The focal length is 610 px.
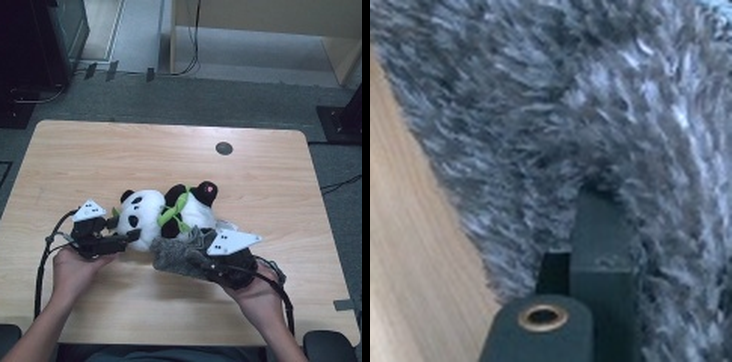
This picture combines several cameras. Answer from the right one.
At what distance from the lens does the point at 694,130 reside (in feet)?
0.288

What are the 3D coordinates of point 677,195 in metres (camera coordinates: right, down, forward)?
(0.018, 0.002, 0.086)

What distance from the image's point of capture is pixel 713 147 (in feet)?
0.287

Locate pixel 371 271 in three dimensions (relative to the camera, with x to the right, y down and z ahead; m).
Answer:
(-0.059, 0.030, 0.211)

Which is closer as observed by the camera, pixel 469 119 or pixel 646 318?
pixel 646 318

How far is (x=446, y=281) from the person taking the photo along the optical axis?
20.5 centimetres

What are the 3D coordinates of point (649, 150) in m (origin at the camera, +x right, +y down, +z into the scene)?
(0.015, -0.005, 0.089)

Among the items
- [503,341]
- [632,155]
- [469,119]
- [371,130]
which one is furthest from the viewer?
[371,130]

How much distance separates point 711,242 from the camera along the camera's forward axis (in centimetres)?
8.3

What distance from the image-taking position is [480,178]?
11.9 cm

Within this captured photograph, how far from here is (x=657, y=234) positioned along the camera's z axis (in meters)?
0.086

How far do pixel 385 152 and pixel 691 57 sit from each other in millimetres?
168

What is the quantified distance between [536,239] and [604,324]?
36 mm

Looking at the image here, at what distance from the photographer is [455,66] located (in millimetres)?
116

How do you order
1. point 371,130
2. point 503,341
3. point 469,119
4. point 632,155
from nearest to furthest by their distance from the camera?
point 503,341 → point 632,155 → point 469,119 → point 371,130

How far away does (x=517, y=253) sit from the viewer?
11.4 centimetres

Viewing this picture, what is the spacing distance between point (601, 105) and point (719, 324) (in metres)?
0.037

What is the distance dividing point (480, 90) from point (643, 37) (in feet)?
0.113

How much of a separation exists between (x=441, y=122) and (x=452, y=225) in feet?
0.323

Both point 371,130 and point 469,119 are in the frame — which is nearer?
point 469,119

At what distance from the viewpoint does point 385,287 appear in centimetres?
20.7

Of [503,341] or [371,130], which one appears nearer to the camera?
[503,341]
